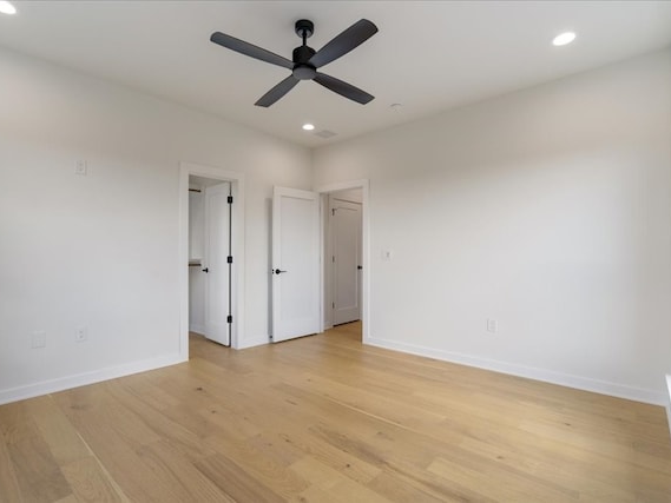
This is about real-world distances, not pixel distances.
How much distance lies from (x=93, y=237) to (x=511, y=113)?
414 centimetres

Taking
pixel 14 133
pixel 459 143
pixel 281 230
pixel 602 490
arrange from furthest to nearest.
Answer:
pixel 281 230 > pixel 459 143 > pixel 14 133 > pixel 602 490

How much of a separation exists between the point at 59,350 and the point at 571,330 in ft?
14.7

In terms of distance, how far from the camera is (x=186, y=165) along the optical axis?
379cm

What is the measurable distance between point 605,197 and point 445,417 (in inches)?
88.8

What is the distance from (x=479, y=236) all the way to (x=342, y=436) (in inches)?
96.2

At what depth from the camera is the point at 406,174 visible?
4263 mm

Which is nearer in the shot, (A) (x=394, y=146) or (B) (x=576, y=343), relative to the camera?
(B) (x=576, y=343)

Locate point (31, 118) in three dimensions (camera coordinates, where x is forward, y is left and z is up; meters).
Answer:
(2.82, 2.51, 1.10)

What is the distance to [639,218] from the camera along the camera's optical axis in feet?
9.26

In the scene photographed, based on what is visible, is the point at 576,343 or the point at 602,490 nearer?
the point at 602,490

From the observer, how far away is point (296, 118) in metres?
4.11

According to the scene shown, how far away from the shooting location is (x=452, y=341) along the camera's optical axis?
3858mm

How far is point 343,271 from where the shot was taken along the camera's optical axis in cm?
602

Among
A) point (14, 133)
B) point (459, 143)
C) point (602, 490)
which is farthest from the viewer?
point (459, 143)

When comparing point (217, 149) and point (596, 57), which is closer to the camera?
point (596, 57)

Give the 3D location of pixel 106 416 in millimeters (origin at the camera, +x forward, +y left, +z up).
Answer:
(2488, 1656, -1193)

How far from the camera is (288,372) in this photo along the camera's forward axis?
136 inches

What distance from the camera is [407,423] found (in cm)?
243

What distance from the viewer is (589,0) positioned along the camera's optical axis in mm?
2214

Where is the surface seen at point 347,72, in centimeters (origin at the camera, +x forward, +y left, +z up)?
(307, -10, 158)

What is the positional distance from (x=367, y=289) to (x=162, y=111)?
3.13m

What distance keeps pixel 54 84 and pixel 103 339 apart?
2287mm
